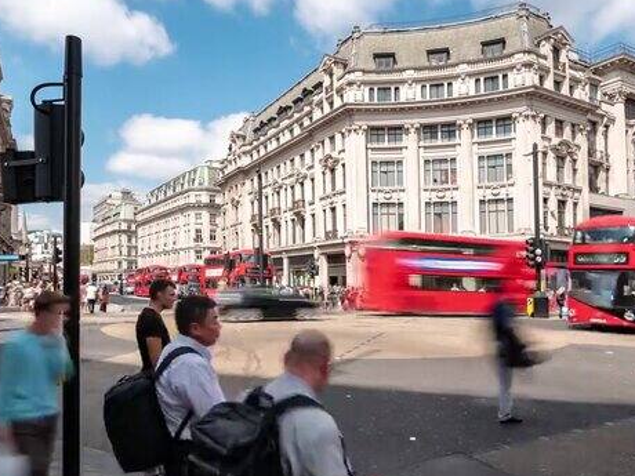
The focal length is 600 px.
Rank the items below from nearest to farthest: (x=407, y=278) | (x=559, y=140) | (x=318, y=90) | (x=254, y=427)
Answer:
(x=254, y=427) < (x=407, y=278) < (x=559, y=140) < (x=318, y=90)

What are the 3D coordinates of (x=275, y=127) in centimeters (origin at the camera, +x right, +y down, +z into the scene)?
(-445, -1184, 6459)

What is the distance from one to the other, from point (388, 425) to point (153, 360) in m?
3.28

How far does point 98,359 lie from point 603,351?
11855mm

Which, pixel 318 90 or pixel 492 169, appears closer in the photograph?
pixel 492 169

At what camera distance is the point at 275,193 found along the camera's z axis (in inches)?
2476

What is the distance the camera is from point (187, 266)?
51.7 metres

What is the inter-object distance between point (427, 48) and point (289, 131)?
56.0ft

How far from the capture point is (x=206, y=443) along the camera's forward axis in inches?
83.8

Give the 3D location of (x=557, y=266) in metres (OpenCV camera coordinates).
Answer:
(17.35, 2.09, 42.78)

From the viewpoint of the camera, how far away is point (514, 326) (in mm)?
6970

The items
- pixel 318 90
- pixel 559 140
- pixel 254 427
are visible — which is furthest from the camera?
pixel 318 90

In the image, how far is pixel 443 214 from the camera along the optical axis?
4731cm

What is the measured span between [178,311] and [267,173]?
63.2 meters

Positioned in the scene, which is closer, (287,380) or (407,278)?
(287,380)

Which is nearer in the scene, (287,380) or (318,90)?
(287,380)

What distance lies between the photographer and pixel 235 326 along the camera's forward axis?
20.7 metres

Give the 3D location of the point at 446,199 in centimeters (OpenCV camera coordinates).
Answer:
(1028, -308, 4733)

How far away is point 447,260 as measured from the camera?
24600 mm

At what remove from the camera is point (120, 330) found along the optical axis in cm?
2035

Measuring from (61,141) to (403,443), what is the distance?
4.35 metres

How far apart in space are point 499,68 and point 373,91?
32.9 feet

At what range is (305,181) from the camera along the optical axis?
5640 centimetres
